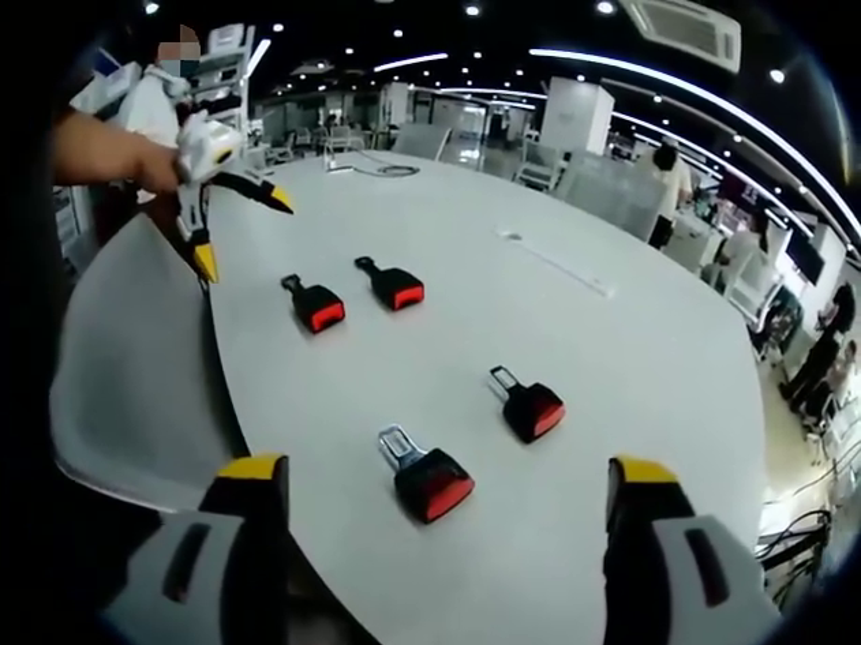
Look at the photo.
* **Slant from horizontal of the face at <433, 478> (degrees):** 3
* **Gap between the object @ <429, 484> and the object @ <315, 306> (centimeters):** 14.7
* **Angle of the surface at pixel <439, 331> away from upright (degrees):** 90
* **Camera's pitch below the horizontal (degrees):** 40
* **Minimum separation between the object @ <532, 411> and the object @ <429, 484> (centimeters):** 6.8
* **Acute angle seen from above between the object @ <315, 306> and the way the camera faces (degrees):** 52
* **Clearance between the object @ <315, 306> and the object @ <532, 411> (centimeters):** 18.4
